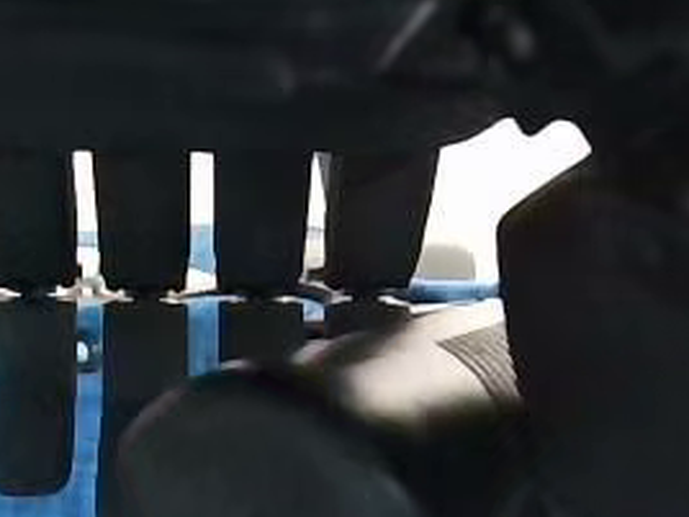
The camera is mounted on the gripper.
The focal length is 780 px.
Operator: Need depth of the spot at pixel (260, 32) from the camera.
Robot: 6.5 centimeters.
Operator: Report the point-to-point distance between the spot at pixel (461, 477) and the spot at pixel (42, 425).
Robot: 8.5 centimeters.
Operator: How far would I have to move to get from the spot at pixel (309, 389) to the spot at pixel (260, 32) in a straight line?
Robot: 3.1 centimeters.
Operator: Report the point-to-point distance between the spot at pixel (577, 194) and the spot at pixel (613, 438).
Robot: 2.1 centimeters.
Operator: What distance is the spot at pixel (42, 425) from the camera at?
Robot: 13.1 centimeters.
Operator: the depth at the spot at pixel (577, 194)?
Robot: 7.0 centimeters.
